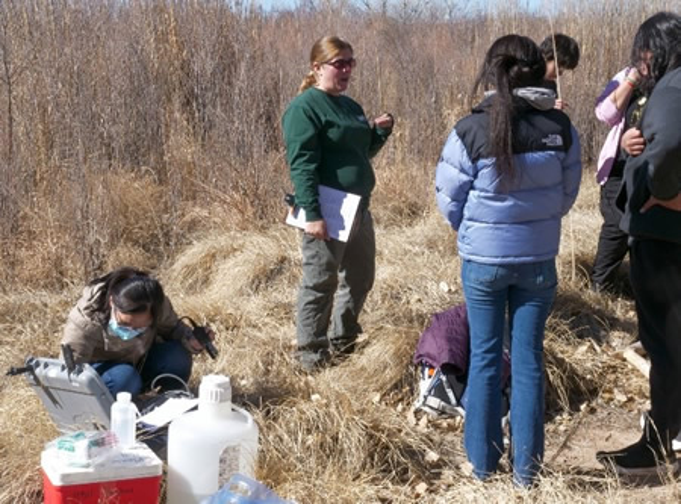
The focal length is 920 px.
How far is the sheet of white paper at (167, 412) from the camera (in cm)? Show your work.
Edge pixels: (137, 422), (198, 399)
Real span ≈ 23.9 cm
Apparent span = √((198 − 137)² + (422 − 399)²) = 65 px
Distance from the camera = focal length × real span / apparent span = 920 × 23.9 / 65 = 338.3 cm
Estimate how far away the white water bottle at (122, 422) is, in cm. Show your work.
Edge pixels: (125, 392), (122, 446)
Real span ≈ 17.7 cm
Apparent span = √((125 − 122)² + (446 − 392)²) = 54 px
Distance from the camera = focal length × real span / apparent span = 920 × 17.7 / 54 = 301.6 cm
